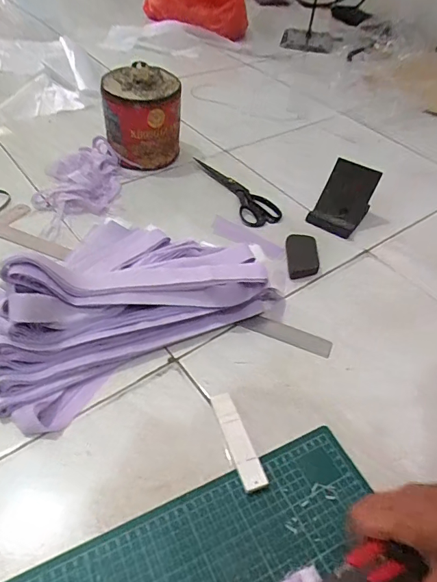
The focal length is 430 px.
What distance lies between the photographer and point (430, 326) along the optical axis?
63.8 centimetres

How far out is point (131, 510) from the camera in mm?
428

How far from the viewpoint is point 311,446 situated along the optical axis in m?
0.488

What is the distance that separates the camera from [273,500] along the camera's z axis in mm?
444

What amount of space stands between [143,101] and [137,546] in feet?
2.197

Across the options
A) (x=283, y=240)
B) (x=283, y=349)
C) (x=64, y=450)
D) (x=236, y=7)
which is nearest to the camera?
(x=64, y=450)

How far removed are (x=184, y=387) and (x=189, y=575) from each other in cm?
20.0

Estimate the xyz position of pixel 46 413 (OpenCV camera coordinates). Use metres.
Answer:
(-0.191, 0.137, 0.474)

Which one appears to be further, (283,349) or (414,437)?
(283,349)

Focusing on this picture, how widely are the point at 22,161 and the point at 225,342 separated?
568 millimetres

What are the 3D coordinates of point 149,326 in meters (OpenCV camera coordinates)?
(-0.090, 0.046, 0.557)

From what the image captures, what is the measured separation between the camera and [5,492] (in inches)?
16.96

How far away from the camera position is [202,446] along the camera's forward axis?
0.483 meters

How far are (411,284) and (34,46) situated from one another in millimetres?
1218

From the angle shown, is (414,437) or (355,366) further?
(355,366)

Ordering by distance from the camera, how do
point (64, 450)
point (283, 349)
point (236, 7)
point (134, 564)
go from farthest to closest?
1. point (236, 7)
2. point (283, 349)
3. point (64, 450)
4. point (134, 564)

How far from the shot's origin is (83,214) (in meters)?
0.741

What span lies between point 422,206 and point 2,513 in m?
0.832

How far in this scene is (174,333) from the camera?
1.857ft

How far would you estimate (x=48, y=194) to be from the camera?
76.1 centimetres

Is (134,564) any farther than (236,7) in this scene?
No

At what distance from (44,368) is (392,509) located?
39.3 cm

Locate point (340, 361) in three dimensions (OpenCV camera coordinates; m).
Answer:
(0.164, 0.096, 0.573)
